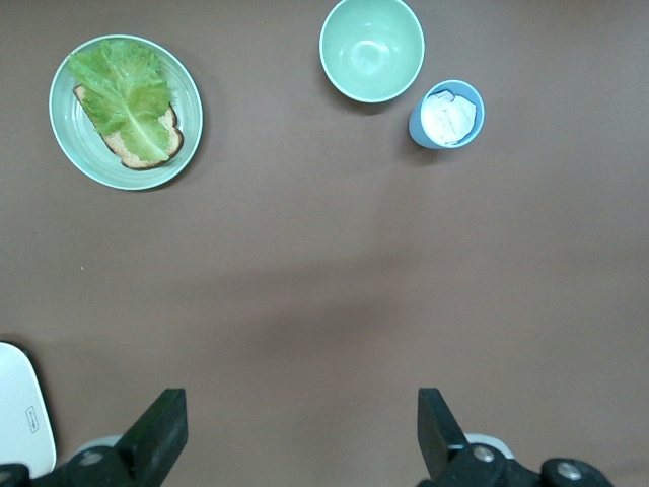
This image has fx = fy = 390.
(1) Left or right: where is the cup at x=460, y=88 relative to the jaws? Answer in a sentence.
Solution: In this image, the cup at x=460, y=88 sits on the gripper's right.
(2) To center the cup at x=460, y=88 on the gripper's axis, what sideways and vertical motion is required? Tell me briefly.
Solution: You'd move 174 mm to the right and 229 mm up.
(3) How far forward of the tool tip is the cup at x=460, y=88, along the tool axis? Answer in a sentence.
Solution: For the fingertips to be even with the cup at x=460, y=88, the arm must advance 339 mm.
